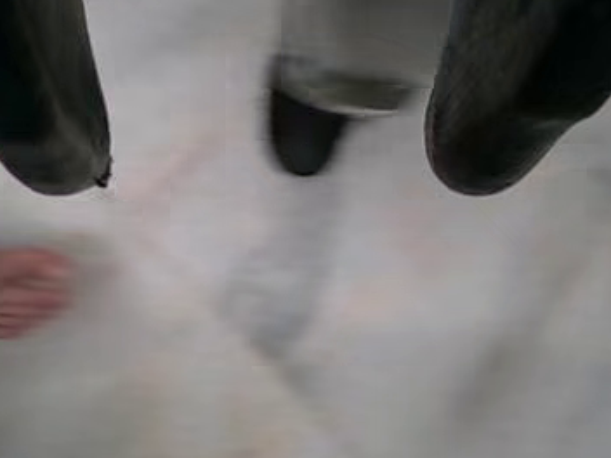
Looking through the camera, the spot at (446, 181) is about 10.3 centimetres away.
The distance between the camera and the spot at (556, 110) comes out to 7.7 centimetres.
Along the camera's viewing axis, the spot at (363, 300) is 63.2 centimetres out.
